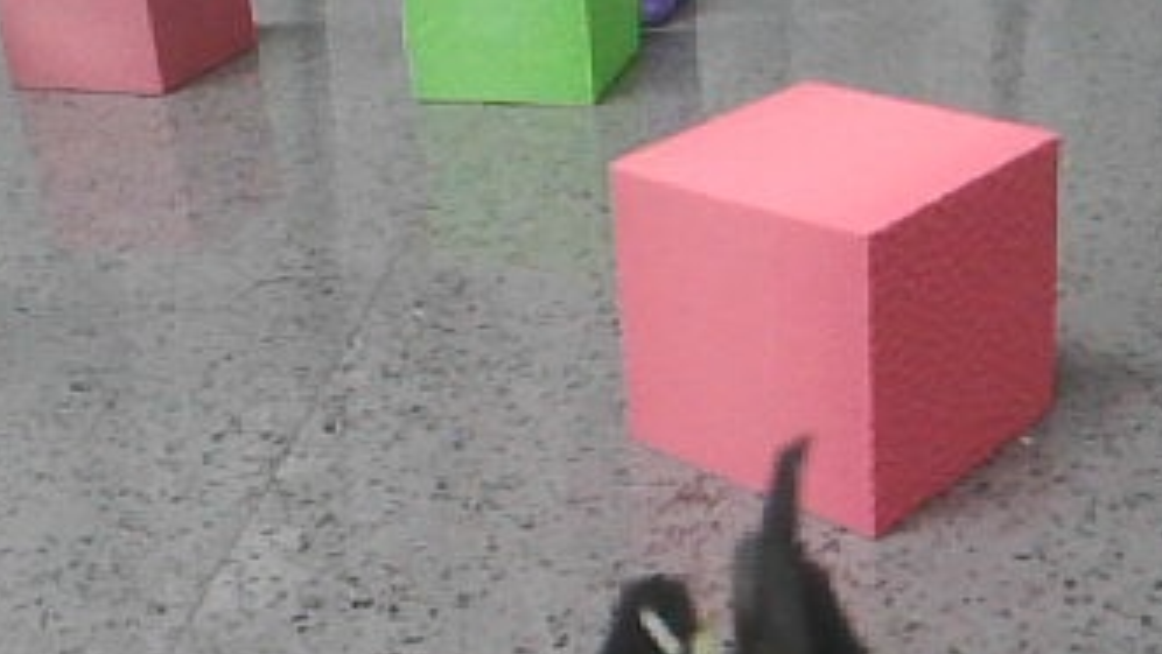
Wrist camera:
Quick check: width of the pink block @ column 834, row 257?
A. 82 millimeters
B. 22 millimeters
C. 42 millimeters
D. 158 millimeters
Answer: A.
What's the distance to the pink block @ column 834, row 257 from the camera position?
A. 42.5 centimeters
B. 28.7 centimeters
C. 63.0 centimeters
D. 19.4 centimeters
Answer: B.
